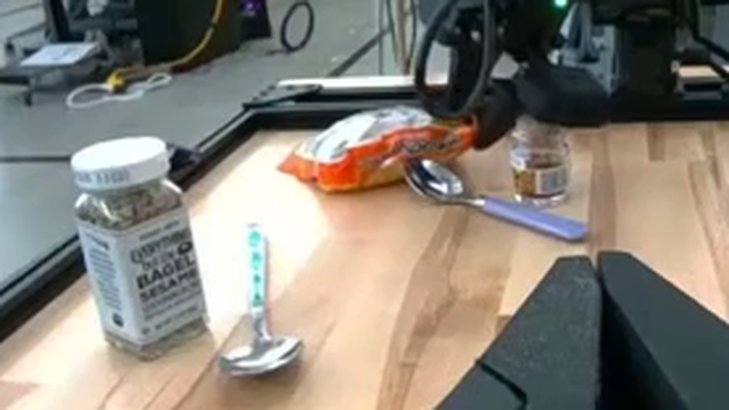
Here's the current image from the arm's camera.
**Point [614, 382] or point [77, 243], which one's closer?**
Point [614, 382].

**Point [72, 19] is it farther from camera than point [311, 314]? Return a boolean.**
True

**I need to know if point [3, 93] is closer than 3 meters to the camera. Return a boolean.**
False

